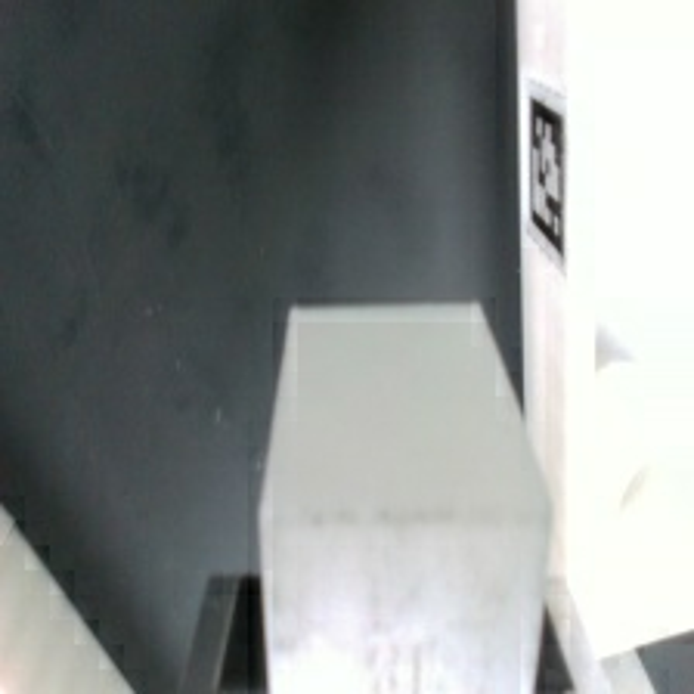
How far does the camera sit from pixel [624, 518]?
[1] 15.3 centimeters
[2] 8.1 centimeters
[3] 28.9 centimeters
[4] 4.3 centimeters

1

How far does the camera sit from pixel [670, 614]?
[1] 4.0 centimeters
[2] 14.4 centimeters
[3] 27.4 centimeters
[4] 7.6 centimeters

2

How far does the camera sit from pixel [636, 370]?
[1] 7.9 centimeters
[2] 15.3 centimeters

2

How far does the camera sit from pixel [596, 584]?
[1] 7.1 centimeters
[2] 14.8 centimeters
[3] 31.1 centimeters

2

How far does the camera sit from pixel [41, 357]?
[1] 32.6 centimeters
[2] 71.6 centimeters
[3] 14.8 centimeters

3

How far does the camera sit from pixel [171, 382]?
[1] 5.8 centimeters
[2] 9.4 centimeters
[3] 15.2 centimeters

3

